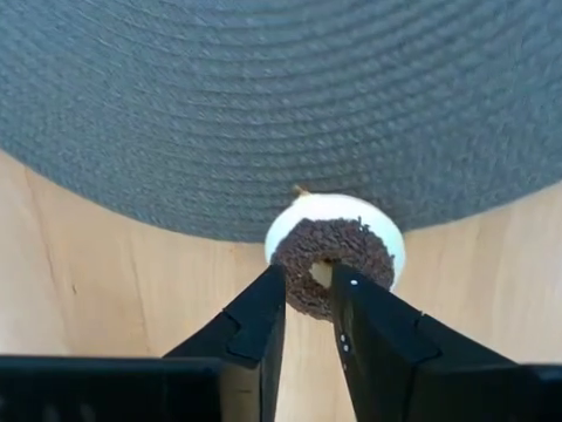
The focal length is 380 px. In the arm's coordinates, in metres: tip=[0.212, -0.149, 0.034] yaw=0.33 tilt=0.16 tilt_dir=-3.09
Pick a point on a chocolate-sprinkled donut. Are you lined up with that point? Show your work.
Chocolate-sprinkled donut: at (337, 254)
Spot straight below the gripper: (300, 252)
Error right in the image ≈ 0.013 m
Error up in the image ≈ 0.000 m
Image right, in the arm's axes = (cos(yaw), sin(yaw)) = (cos(0.33), sin(0.33)) = (0.946, 0.324)
Image up, in the arm's axes = (-sin(yaw), cos(yaw)) = (-0.324, 0.946)
Move = error right · image right + error up · image up = 0.013 · (0.946, 0.324) + 0.000 · (-0.324, 0.946) = (0.012, 0.004) m
New position = tip + move = (0.212, -0.149) + (0.012, 0.004) = (0.224, -0.145) m
Distance to move = √(0.012² + 0.004²) = 0.013 m
Lined up (within 0.02 m)? 0.013 < 0.02, so yes
